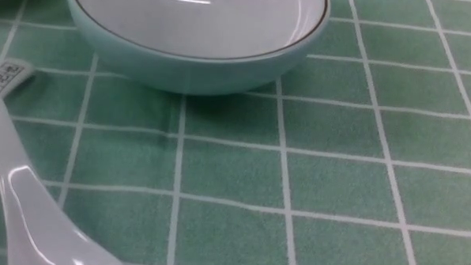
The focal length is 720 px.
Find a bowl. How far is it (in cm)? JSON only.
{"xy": [199, 5], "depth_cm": 42.0}
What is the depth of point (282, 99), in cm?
36.1
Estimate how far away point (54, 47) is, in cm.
37.9
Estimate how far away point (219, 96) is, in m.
0.359
